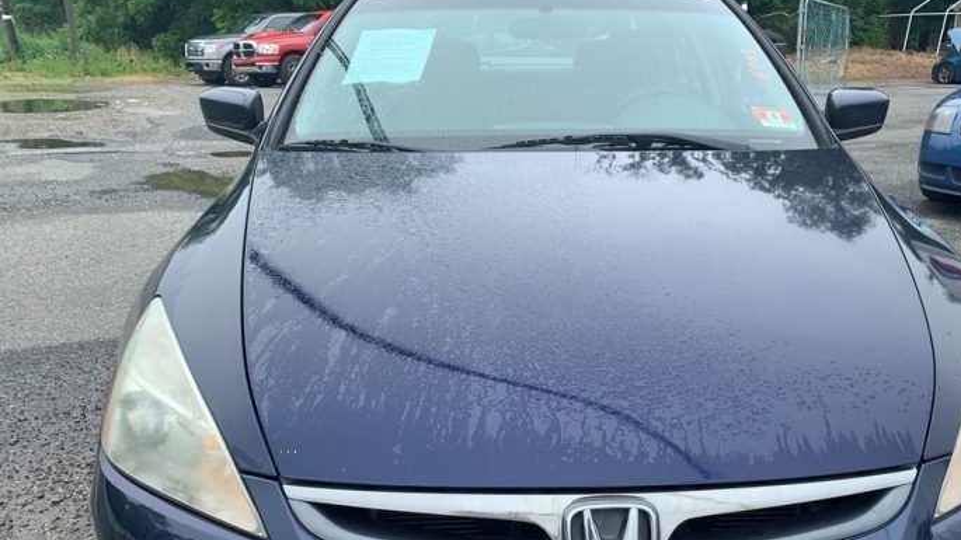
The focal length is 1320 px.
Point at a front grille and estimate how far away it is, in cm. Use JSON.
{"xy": [543, 521], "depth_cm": 211.5}
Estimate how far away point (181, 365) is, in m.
2.359
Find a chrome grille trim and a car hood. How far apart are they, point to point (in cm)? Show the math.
Chrome grille trim: at (559, 502), depth ≈ 212.3 cm
Car hood: at (580, 317), depth ≈ 243.6 cm
Difference in the image plane ≈ 31.6 cm
Depth difference = 243.6 - 212.3 = 31.3 cm
Straight-line distance = √(difference in the image plane² + depth difference²) = √(31.6² + 31.3²) = 44.5 cm
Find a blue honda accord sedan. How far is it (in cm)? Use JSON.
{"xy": [563, 400], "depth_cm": 224.1}
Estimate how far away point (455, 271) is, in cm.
258.9
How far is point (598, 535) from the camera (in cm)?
211.5
